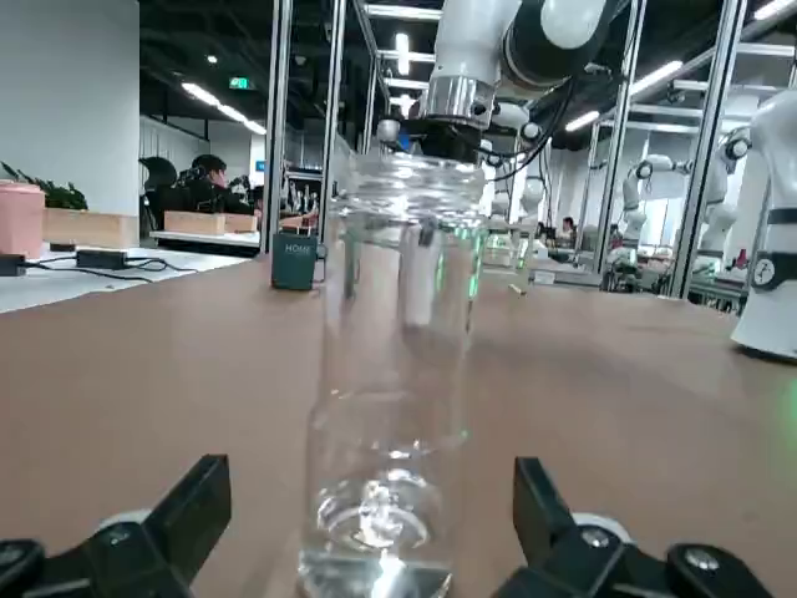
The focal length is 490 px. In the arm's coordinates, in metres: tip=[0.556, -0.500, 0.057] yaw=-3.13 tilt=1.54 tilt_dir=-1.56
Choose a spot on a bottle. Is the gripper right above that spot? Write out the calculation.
Bottle: pixel (392, 398)
Going straight down, the gripper lands at: (366, 573)
Error right in the image ≈ 0.004 m
Error up in the image ≈ 0.015 m
Image right, in the arm's axes = (cos(yaw), sin(yaw)) = (cos(-3.13), sin(-3.13)) = (-1.000, -0.012)
Image up, in the arm's axes = (-sin(yaw), cos(yaw)) = (0.012, -1.000)
Move = error right · image right + error up · image up = 0.004 · (-1.000, -0.012) + 0.015 · (0.012, -1.000) = (-0.004, -0.015) m
Goal = tip + move = (0.556, -0.500) + (-0.004, -0.015) = (0.552, -0.515) m
Distance to move = √((-0.004)² + (-0.015)²) = 0.016 m
Lined up (within 0.02 m)? 0.016 < 0.02, so yes
